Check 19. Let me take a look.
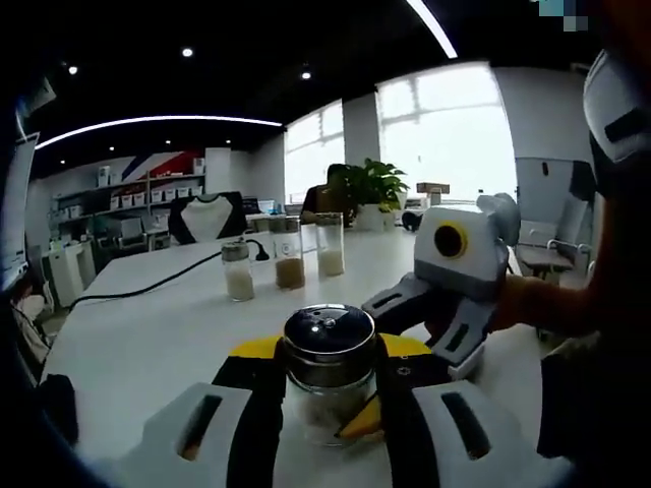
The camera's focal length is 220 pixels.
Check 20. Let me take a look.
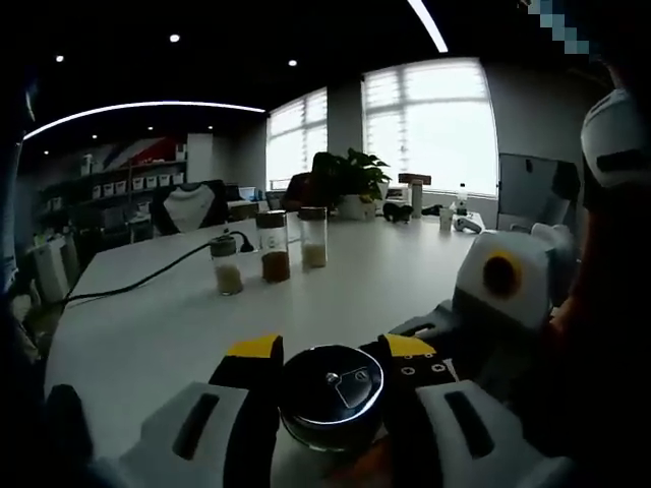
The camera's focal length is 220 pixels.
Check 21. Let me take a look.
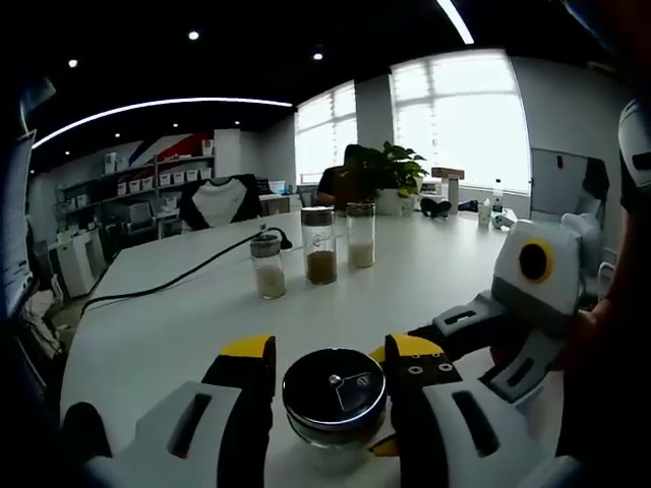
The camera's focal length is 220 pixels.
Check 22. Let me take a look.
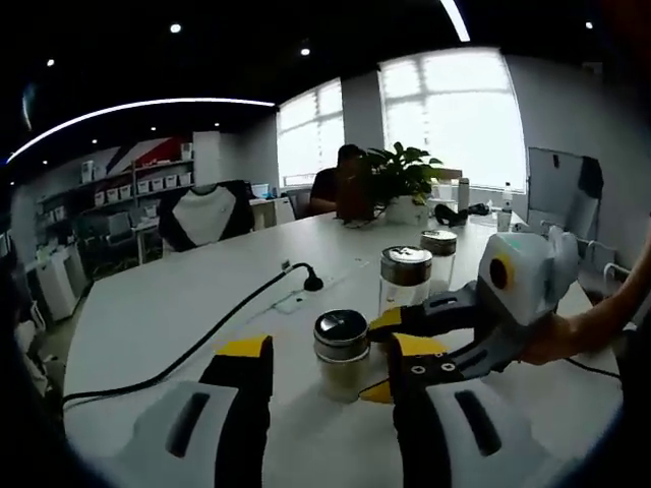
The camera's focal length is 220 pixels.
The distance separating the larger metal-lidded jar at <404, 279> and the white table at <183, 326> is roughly 0.340 metres.
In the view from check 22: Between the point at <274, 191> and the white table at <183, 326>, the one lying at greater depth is the point at <274, 191>.
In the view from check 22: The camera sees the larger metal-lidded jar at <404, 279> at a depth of 0.193 metres.
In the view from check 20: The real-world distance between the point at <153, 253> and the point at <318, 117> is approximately 3.365 metres.
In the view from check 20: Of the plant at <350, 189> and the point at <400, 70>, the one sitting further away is the point at <400, 70>.
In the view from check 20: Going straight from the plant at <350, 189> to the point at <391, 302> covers 0.830 metres.
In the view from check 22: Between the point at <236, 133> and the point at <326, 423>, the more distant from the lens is the point at <236, 133>.
